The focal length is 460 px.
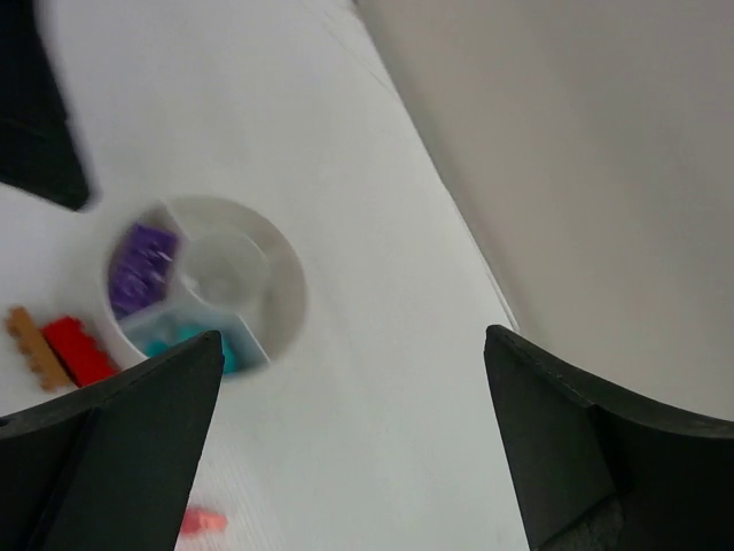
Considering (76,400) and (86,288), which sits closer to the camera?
(76,400)

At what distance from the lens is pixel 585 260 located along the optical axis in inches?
22.50

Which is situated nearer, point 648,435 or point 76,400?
point 648,435

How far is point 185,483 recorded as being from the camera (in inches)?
4.63

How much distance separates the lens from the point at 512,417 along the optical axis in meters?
0.120

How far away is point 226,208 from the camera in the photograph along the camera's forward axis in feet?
1.202

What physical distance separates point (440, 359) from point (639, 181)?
304 mm

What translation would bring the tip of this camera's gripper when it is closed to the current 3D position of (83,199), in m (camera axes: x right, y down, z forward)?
(-0.122, -0.055, 0.050)

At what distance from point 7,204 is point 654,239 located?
2.071 feet

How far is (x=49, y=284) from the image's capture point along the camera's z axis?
354mm

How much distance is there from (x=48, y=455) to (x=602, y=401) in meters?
0.093

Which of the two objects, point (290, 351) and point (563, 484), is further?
point (290, 351)

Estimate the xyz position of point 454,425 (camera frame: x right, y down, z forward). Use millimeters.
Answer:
(98, 168, 519)

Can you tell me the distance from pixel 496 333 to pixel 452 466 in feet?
1.339

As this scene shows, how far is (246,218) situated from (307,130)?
0.798ft

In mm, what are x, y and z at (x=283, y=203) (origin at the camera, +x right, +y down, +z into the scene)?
(-96, -84, 509)

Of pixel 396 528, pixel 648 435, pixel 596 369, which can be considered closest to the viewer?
pixel 648 435

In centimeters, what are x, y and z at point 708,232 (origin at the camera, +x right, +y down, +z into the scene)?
(35.5, -4.9, 46.9)

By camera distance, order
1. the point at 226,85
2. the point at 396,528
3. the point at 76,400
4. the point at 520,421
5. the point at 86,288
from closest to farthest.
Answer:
1. the point at 76,400
2. the point at 520,421
3. the point at 86,288
4. the point at 396,528
5. the point at 226,85

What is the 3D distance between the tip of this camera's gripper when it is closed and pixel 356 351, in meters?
0.342

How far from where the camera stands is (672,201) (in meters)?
0.487

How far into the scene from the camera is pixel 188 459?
0.394 ft

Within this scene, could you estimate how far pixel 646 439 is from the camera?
0.203 ft

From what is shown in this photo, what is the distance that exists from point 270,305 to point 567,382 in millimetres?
317

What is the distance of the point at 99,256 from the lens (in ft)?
1.251

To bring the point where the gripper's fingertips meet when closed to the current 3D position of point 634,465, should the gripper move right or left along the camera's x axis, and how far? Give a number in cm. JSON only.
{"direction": "right", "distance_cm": 4.4}

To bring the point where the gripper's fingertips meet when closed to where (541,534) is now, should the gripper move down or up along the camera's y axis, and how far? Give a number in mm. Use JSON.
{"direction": "down", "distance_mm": 39}
